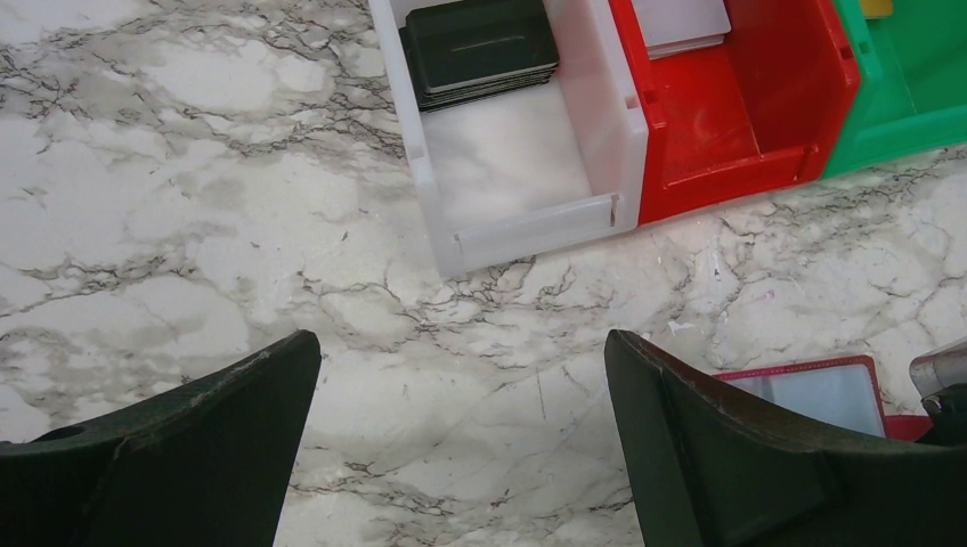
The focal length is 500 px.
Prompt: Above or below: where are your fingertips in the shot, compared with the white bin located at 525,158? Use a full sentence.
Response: The fingertips appear below the white bin located at 525,158 in the shot.

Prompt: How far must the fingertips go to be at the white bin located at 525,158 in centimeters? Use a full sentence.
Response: The gap from the gripper tips to the white bin located at 525,158 is around 19.9 cm.

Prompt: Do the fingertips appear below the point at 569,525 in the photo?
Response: No.

